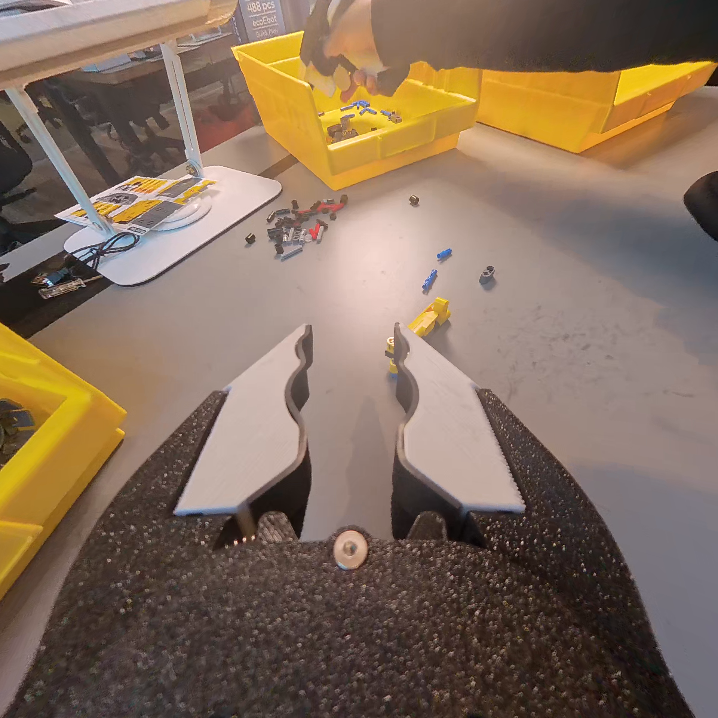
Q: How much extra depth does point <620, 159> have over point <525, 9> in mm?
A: 94
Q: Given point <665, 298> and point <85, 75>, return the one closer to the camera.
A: point <665, 298>
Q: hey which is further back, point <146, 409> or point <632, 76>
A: point <632, 76>
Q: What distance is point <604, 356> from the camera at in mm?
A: 202
